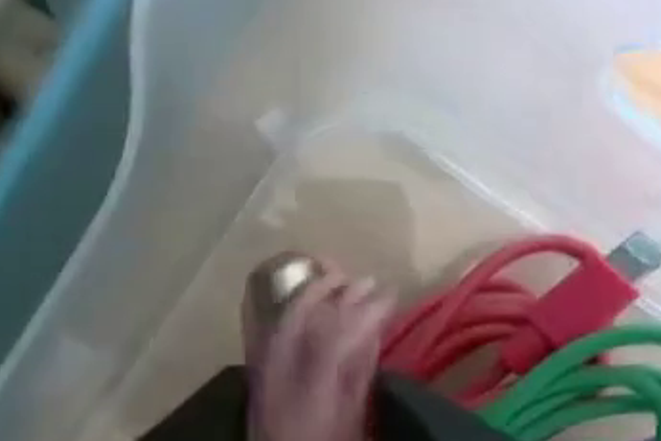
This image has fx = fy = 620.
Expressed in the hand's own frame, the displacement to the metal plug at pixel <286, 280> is 0.4 centimetres left, 1.9 centimetres up and 0.8 centimetres forward.
